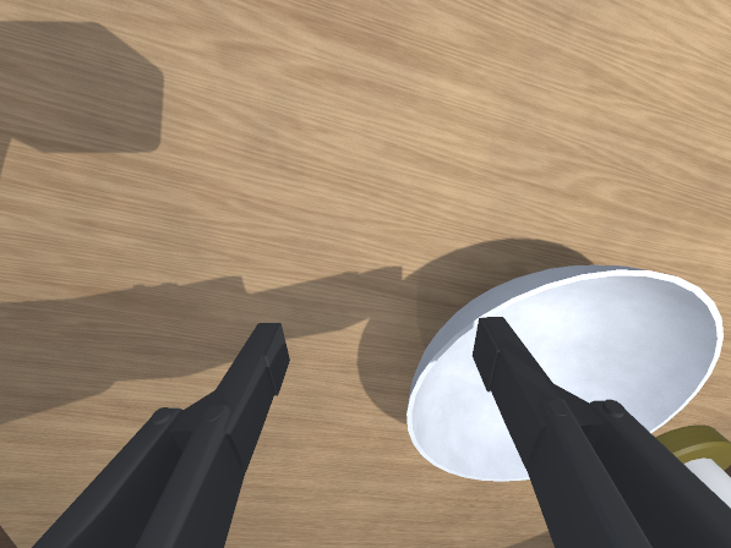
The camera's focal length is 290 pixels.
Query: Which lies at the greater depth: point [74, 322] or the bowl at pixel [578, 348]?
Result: The bowl at pixel [578, 348]
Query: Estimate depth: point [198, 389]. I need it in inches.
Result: Approx. 8.7 inches
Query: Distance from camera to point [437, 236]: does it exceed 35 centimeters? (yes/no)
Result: No
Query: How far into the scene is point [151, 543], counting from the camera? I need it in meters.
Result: Approx. 0.056 meters
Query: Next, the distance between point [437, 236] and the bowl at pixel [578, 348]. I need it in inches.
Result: Approx. 5.8 inches
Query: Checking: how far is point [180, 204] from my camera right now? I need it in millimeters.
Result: Approx. 153 millimeters
